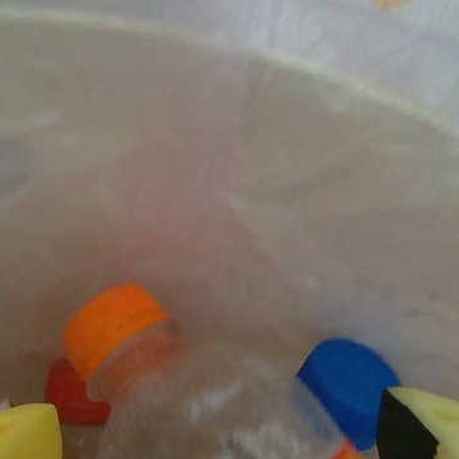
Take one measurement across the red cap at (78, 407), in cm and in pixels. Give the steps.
Real span ≈ 2.7 cm
Opposite edges: (49, 374), (95, 425)
Span in the image = √((95 - 49)² + (425 - 374)²) = 69 px
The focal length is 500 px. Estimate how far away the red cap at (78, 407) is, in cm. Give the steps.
Distance = focal length · real span / span in the image = 500 · 2.7 / 69 = 19.6 cm
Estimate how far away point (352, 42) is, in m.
0.107
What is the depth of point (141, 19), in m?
0.095
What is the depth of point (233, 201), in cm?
13.2
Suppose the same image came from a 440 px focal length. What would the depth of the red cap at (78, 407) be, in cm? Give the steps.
Distance = focal length · real span / span in the image = 440 · 2.7 / 69 = 17.2 cm
